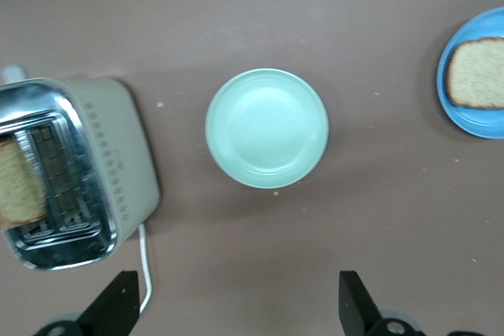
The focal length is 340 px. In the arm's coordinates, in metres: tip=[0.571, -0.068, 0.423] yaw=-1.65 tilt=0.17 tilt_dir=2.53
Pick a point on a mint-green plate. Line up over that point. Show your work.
Mint-green plate: at (268, 125)
Where the gripper would land: (277, 127)
Offset right in the picture ≈ -0.014 m
Offset up in the picture ≈ 0.003 m
Picture right, in the arm's axes = (cos(yaw), sin(yaw)) = (cos(-1.65), sin(-1.65)) = (-0.079, -0.997)
Picture up, in the arm's axes = (-sin(yaw), cos(yaw)) = (0.997, -0.079)
Move = offset right · picture right + offset up · picture up = -0.014 · (-0.079, -0.997) + 0.003 · (0.997, -0.079) = (0.004, 0.014) m
Goal = tip + move = (0.571, -0.068) + (0.004, 0.014) = (0.575, -0.054) m
Length of the move = √(0.004² + 0.014²) = 0.015 m
Already lined up (within 0.02 m)? 0.015 < 0.02, so yes
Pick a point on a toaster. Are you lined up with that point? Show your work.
Toaster: at (76, 127)
Where the gripper would land: (277, 127)
Offset right in the picture ≈ -0.239 m
Offset up in the picture ≈ 0.033 m
Picture right, in the arm's axes = (cos(yaw), sin(yaw)) = (cos(-1.65), sin(-1.65)) = (-0.079, -0.997)
Picture up, in the arm's axes = (-sin(yaw), cos(yaw)) = (0.997, -0.079)
Move = offset right · picture right + offset up · picture up = -0.239 · (-0.079, -0.997) + 0.033 · (0.997, -0.079) = (0.052, 0.236) m
Goal = tip + move = (0.571, -0.068) + (0.052, 0.236) = (0.623, 0.168) m
Length of the move = √(0.052² + 0.236²) = 0.242 m
Lined up (within 0.02 m)? 0.242 ≥ 0.02, so no
